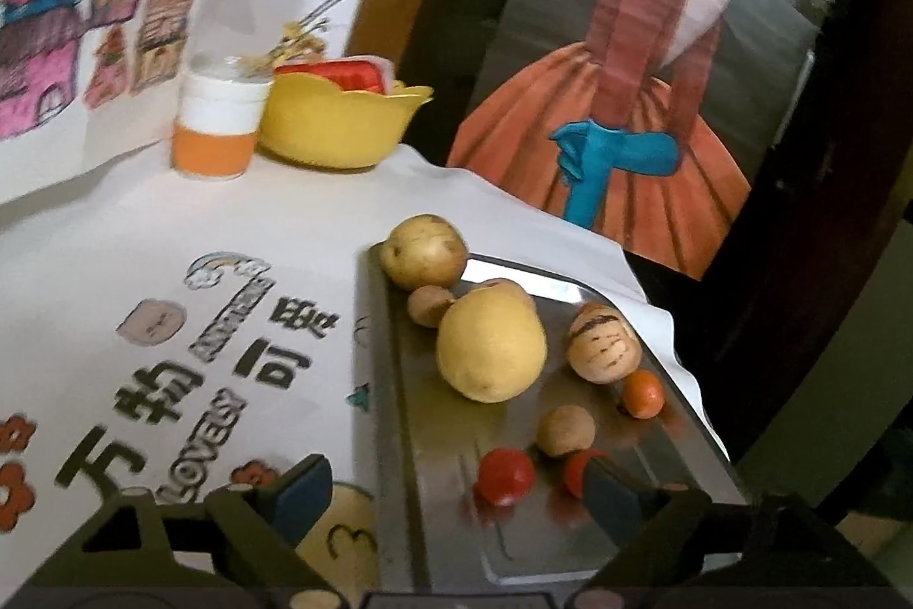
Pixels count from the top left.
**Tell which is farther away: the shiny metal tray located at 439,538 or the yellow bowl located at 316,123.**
the yellow bowl

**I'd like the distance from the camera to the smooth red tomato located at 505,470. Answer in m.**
0.194 m

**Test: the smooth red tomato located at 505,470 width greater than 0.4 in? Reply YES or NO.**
YES

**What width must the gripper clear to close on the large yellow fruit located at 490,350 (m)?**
0.056 m

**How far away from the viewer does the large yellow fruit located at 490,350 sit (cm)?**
23.0 cm

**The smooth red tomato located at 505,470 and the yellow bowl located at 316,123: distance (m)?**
0.376 m

